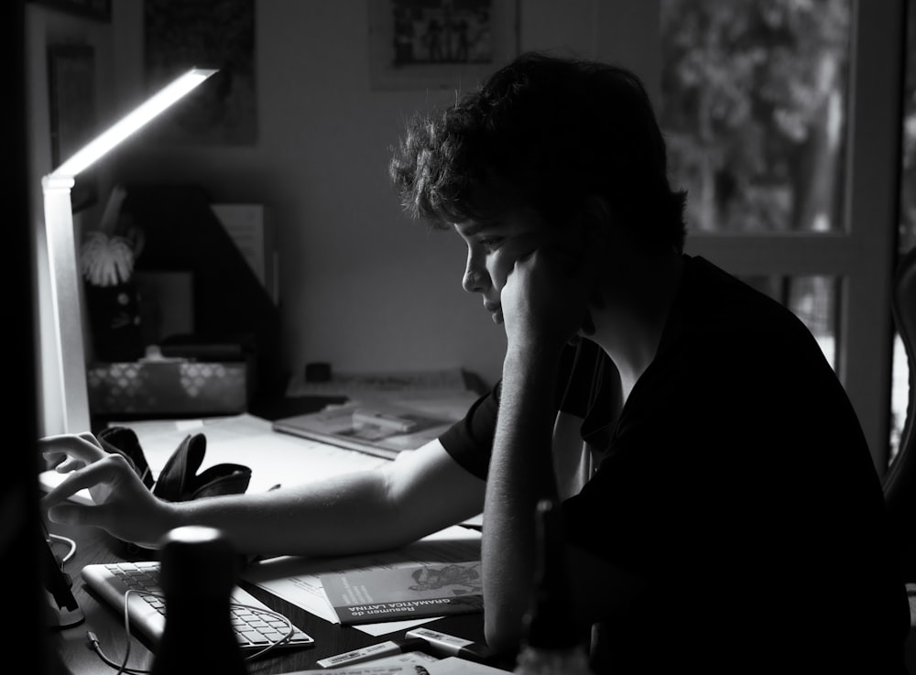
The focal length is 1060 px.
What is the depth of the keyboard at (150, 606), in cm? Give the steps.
Opposite edges: (81, 570), (313, 643)
True span: about 25.0 cm
Span in the image = sqrt((313 - 81)^2 + (643 - 570)^2) = 243 px
Depth = focal length * true span / span in the image = 1060 * 25.0 / 243 = 109.1 cm
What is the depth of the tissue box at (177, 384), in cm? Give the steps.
Opposite edges: (87, 390), (248, 383)
True span: about 31.4 cm
Span in the image = sqrt((248 - 87)^2 + (390 - 383)^2) = 161 px
Depth = focal length * true span / span in the image = 1060 * 31.4 / 161 = 206.7 cm
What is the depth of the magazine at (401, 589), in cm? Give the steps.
Opposite edges: (327, 599), (482, 584)
True span: about 17.4 cm
Span in the image = sqrt((482 - 327)^2 + (599 - 584)^2) = 156 px
Depth = focal length * true span / span in the image = 1060 * 17.4 / 156 = 118.2 cm
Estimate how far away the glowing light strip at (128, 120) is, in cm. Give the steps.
Opposite edges: (61, 176), (205, 68)
True span: about 24.6 cm
Span in the image = sqrt((205 - 61)^2 + (176 - 68)^2) = 180 px
Depth = focal length * true span / span in the image = 1060 * 24.6 / 180 = 144.9 cm
